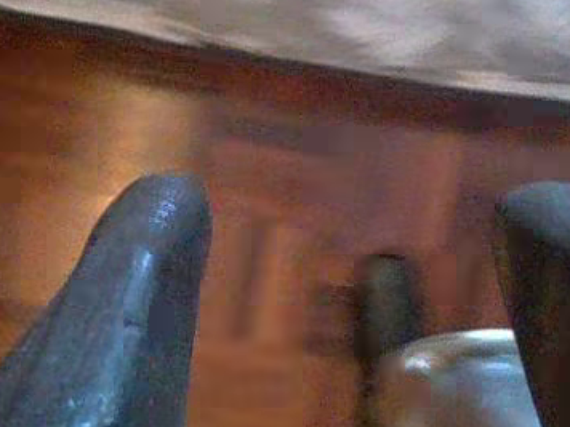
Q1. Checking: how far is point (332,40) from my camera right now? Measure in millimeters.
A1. 401 millimeters.

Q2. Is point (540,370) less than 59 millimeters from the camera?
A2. No.

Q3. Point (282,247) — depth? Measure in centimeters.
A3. 68.1 centimeters.

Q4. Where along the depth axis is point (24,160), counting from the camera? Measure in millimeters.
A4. 772 millimeters.

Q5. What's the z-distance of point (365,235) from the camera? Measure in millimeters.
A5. 679 millimeters.

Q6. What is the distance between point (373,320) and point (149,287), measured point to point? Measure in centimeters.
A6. 60.0 centimeters.

